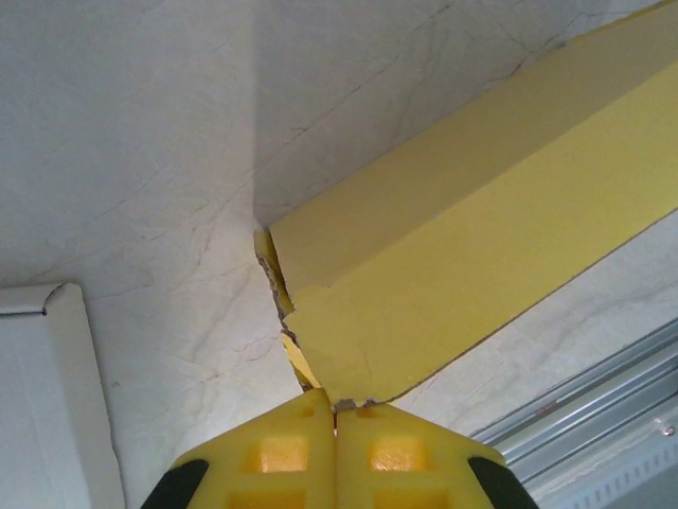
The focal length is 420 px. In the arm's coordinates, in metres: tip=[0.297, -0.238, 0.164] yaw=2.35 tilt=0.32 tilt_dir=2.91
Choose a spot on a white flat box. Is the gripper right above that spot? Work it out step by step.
White flat box: pixel (37, 414)
Going straight down, the gripper lands at: (263, 252)
Gap right in the picture ≈ -0.110 m
Gap up in the picture ≈ -0.064 m
Picture right, in the arm's axes = (cos(yaw), sin(yaw)) = (cos(2.35), sin(2.35)) = (-0.703, 0.711)
Picture up, in the arm's axes = (-sin(yaw), cos(yaw)) = (-0.711, -0.703)
Move = gap right × picture right + gap up × picture up = -0.110 × (-0.703, 0.711) + (-0.064) × (-0.711, -0.703) = (0.123, -0.033) m
Goal = tip + move = (0.297, -0.238) + (0.123, -0.033) = (0.420, -0.271) m
Length of the move = √(0.123² + (-0.033)²) = 0.127 m
Lined up (within 0.02 m)? 0.127 ≥ 0.02, so no
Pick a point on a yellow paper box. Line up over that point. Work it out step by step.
Yellow paper box: pixel (466, 233)
Going straight down, the gripper lands at: (263, 252)
Gap right in the picture ≈ 0.034 m
Gap up in the picture ≈ 0.036 m
Picture right, in the arm's axes = (cos(yaw), sin(yaw)) = (cos(2.35), sin(2.35)) = (-0.703, 0.711)
Picture up, in the arm's axes = (-sin(yaw), cos(yaw)) = (-0.711, -0.703)
Move = gap right × picture right + gap up × picture up = 0.034 × (-0.703, 0.711) + 0.036 × (-0.711, -0.703) = (-0.049, -0.001) m
Goal = tip + move = (0.297, -0.238) + (-0.049, -0.001) = (0.248, -0.239) m
Length of the move = √((-0.049)² + (-0.001)²) = 0.049 m
Lined up already (within 0.02 m)? 0.049 ≥ 0.02, so no
